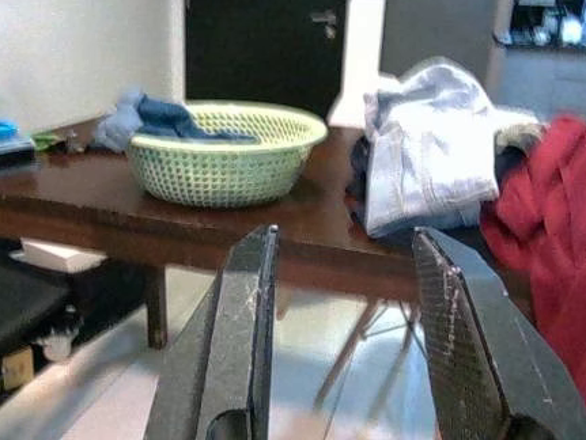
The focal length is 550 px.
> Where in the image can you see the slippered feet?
I can't find the slippered feet in this picture.
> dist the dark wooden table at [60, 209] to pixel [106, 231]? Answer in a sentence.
The distance separating the dark wooden table at [60, 209] and pixel [106, 231] is roughly 2.8 inches.
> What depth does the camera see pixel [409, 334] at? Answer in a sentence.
The estimated depth of pixel [409, 334] from the camera is 59.8 inches.
